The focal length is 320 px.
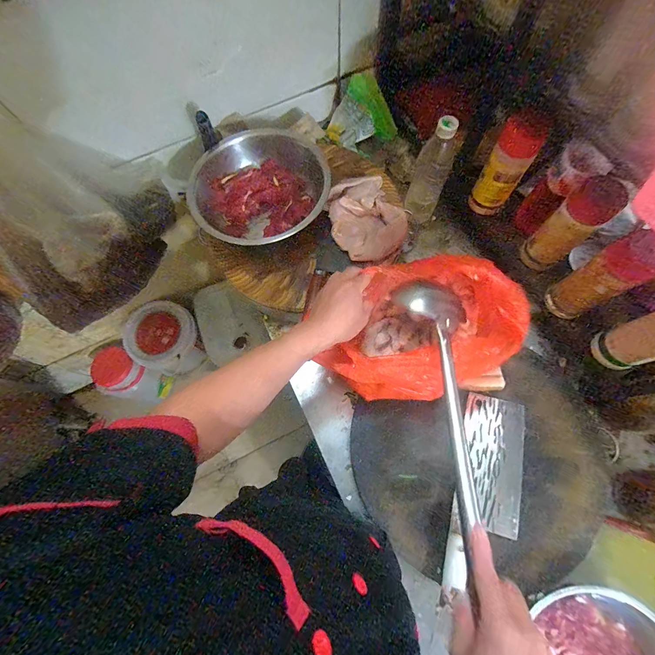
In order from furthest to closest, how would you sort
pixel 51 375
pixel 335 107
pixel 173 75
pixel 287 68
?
1. pixel 51 375
2. pixel 335 107
3. pixel 287 68
4. pixel 173 75

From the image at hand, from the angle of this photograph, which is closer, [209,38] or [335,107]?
[209,38]

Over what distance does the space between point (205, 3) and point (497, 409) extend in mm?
815

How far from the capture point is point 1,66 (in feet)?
1.50

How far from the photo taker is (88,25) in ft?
1.49

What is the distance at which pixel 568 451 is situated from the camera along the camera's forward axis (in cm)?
52.0

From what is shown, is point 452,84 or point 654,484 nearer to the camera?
point 654,484

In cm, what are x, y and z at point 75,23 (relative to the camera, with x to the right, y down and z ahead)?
(-35.3, -42.6, 44.7)

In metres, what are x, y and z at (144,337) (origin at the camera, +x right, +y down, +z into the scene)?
(-0.588, 0.033, 1.022)

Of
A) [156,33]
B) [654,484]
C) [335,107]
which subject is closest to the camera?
[654,484]

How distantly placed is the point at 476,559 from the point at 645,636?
1.318 ft

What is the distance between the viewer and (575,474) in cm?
50.5

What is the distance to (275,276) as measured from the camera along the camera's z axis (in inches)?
23.39

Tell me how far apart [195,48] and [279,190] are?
0.867ft

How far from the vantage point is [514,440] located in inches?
20.60

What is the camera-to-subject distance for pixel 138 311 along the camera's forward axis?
40.31 inches

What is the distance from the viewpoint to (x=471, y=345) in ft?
1.61

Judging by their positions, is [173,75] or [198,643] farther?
[173,75]

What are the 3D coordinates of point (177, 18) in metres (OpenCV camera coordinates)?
(-0.237, -0.487, 0.502)

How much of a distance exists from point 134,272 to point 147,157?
24.3cm

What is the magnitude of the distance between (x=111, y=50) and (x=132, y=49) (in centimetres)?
3.0

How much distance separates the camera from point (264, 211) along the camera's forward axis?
24.76 inches

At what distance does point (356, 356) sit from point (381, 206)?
1.003 feet
